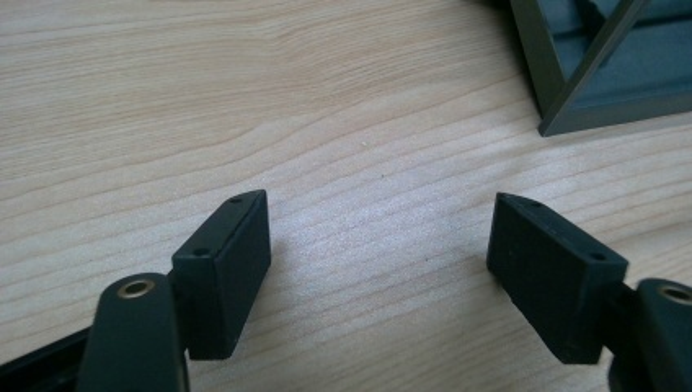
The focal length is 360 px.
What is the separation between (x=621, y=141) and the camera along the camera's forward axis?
0.13 meters

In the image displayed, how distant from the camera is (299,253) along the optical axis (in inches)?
4.41

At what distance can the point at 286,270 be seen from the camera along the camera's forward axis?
10.9 cm

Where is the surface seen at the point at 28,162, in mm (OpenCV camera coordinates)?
(-114, -12, 126)

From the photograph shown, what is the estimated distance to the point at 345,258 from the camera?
111 millimetres

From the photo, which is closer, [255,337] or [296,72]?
[255,337]

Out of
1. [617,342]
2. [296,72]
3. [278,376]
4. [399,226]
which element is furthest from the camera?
[296,72]

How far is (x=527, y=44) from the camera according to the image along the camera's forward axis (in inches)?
5.41

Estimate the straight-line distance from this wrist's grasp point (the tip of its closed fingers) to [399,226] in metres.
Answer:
0.009

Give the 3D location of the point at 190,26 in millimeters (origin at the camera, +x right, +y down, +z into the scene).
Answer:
(-72, -78, 161)

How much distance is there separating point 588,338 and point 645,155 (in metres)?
0.10

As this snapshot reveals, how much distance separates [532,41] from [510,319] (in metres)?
0.10

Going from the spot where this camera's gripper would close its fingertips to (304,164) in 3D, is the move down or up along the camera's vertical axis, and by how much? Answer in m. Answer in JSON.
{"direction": "up", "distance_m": 0.019}

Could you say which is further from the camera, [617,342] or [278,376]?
[278,376]

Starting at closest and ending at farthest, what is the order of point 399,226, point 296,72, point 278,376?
point 278,376, point 399,226, point 296,72

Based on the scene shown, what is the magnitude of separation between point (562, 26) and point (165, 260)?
156 millimetres

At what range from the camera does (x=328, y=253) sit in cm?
11.2

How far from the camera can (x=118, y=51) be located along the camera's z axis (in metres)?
0.15

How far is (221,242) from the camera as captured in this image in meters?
0.07

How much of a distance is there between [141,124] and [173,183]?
3.2cm

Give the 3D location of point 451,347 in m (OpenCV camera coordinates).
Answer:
(0.030, 0.043, 0.100)

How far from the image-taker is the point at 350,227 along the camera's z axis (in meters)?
0.12

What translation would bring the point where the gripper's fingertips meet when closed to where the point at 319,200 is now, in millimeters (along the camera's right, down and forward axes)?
(-19, -6, 7)

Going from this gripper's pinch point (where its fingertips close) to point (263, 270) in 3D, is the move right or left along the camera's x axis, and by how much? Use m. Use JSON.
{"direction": "left", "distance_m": 0.033}

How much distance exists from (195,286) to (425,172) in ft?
0.28

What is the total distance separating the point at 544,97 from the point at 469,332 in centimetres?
9.3

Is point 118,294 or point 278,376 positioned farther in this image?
point 278,376
